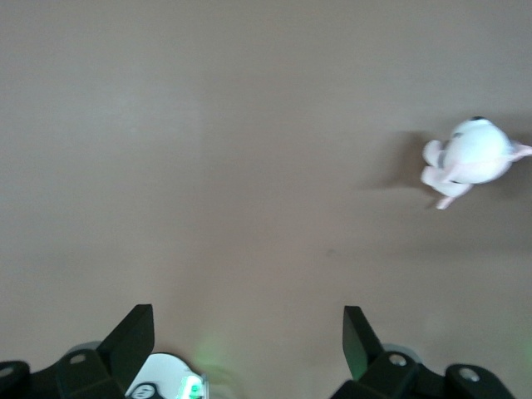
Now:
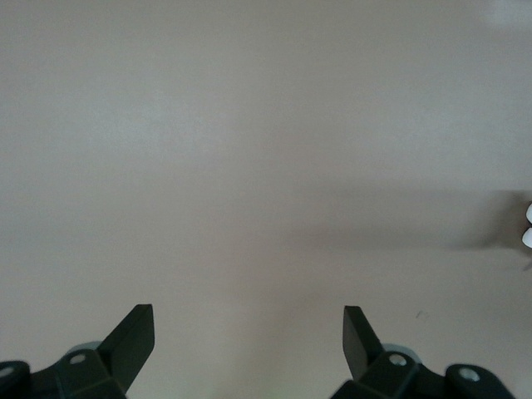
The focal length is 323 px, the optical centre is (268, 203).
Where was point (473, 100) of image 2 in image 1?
[366, 45]
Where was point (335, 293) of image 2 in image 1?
[249, 233]
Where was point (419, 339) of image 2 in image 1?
[333, 277]
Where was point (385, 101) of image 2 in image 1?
[282, 48]
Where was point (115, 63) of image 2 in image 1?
[29, 20]
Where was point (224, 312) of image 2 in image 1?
[146, 253]
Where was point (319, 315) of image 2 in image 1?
[236, 255]
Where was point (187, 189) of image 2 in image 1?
[105, 138]
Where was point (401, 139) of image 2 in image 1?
[300, 84]
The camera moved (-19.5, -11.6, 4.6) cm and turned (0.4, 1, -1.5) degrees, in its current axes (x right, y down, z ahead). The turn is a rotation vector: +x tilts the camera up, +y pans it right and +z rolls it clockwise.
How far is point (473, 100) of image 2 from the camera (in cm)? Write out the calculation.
Same point in image 1: (366, 45)
Lens distortion: small
Without the rotation = (366, 45) rotated by (-0.4, -1, 1.5) degrees = (364, 51)
Parallax in x = 364 - 473 = -109 px
Pixels from centre = 364 - 268 = 96 px
Depth = (focal length * move right - pixels from centre * move ahead) / parallax = (323 * (-19.5) - 96 * 4.6) / (-109) = (-6298.5 - 441.6) / (-109) = -6740.1 / (-109) = 61.8 cm
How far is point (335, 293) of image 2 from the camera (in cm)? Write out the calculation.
Same point in image 1: (249, 233)
Lens distortion: small
Without the rotation = (249, 233) rotated by (-0.4, -1, 1.5) degrees = (243, 235)
Parallax in x = 243 - 335 = -92 px
Pixels from centre = 243 - 268 = -25 px
Depth = (focal length * move right - pixels from centre * move ahead) / parallax = (323 * (-19.5) - (-25) * 4.6) / (-92) = (-6298.5 - (-115)) / (-92) = -6183.5 / (-92) = 67.2 cm
